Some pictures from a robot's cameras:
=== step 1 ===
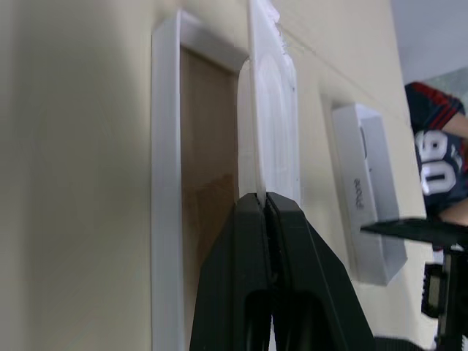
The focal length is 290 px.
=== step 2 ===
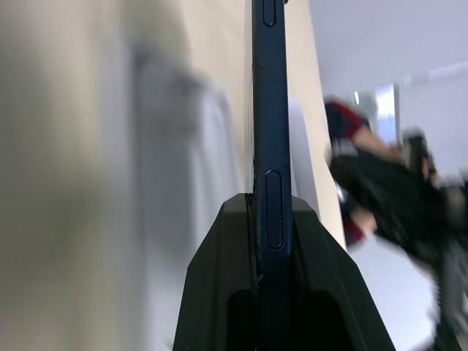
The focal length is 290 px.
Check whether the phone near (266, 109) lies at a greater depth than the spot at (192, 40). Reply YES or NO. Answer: NO.
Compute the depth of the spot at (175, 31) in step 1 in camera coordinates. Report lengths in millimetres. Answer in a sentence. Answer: The camera is 140 mm from the spot at (175, 31) in step 1.
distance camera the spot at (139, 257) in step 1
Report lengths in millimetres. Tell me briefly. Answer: Close to 127 mm.
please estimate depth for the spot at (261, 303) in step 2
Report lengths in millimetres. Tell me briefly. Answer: About 64 mm from the camera.
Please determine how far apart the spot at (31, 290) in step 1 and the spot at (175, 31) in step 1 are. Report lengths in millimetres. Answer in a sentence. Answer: I get 125 mm.
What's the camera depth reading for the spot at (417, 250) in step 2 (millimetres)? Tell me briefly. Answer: About 163 mm from the camera.
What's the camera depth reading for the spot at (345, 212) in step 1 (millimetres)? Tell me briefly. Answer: Depth: 300 mm.
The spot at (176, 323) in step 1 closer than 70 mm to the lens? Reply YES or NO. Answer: NO.
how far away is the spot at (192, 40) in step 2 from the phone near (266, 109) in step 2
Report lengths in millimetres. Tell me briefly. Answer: 188 mm or so.
